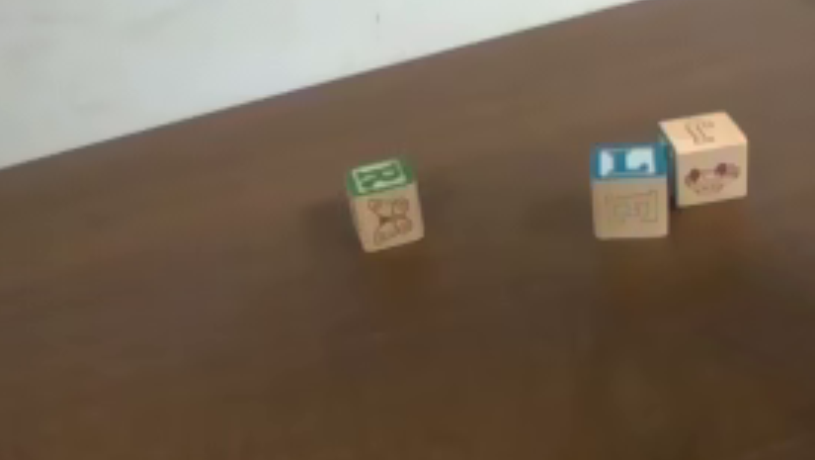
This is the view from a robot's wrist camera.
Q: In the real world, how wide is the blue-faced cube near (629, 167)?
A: 3.0 cm
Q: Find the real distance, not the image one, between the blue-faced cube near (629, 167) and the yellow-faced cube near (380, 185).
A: 11.0 cm
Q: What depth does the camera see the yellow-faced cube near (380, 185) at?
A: 44.5 cm
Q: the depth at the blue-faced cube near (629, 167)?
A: 41.1 cm
